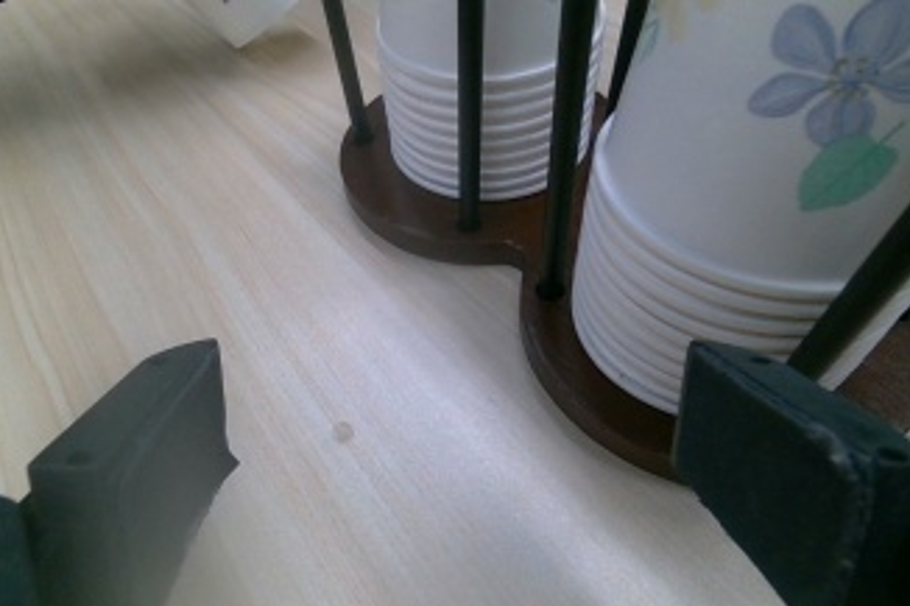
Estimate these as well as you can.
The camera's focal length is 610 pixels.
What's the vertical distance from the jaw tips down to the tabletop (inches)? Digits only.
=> 2.3
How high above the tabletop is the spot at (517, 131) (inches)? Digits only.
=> 1.5
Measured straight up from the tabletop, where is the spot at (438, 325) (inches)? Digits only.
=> 0.0
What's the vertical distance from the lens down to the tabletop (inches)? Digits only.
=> 6.1
